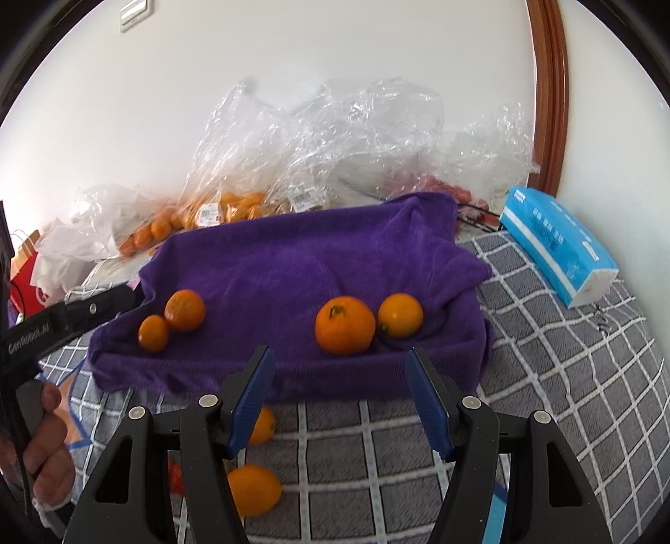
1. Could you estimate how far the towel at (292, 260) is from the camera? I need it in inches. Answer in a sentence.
The estimated depth of the towel at (292, 260) from the camera is 11.1 in.
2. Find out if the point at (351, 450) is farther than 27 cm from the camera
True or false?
false
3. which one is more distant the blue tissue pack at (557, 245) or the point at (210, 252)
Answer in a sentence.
Of the blue tissue pack at (557, 245) and the point at (210, 252), the one with the larger depth is the point at (210, 252).
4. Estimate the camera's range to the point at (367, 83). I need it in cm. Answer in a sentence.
The distance from the camera to the point at (367, 83) is 32.9 cm.
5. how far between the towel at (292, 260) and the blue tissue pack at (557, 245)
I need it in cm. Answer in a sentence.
The segment joining the towel at (292, 260) and the blue tissue pack at (557, 245) has a length of 29.0 cm.
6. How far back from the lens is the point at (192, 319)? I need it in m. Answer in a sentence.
The point at (192, 319) is at a depth of 0.205 m.
